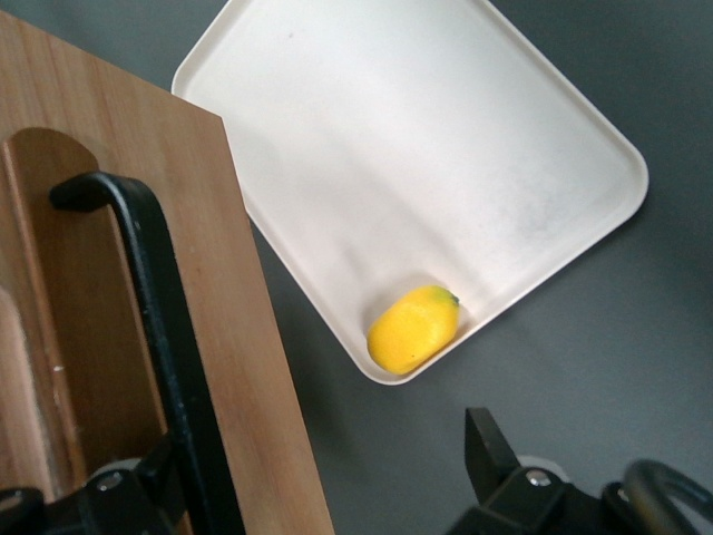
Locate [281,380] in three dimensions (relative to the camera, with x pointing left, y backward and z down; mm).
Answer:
(40, -211, 56)

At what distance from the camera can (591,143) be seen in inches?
12.12

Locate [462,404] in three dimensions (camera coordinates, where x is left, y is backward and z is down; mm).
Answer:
(-83, -354, 112)

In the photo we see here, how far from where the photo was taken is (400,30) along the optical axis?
0.36 m

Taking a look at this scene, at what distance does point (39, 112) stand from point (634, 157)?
333 millimetres

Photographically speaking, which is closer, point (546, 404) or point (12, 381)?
point (12, 381)

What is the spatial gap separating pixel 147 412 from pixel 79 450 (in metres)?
0.02

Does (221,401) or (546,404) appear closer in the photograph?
(221,401)

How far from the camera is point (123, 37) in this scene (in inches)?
18.81

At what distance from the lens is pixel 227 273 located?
20.3cm

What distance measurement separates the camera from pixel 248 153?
417 millimetres

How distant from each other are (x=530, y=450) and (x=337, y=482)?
0.589 feet

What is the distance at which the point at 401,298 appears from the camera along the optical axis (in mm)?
335

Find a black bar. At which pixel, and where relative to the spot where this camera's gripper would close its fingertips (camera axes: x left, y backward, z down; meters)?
[150,322], offset (0.048, 0.038, -0.038)

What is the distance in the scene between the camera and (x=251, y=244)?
0.741ft

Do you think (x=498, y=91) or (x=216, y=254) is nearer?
(x=216, y=254)

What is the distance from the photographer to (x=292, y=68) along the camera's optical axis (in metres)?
0.40

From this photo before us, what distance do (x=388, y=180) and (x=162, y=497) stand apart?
299mm
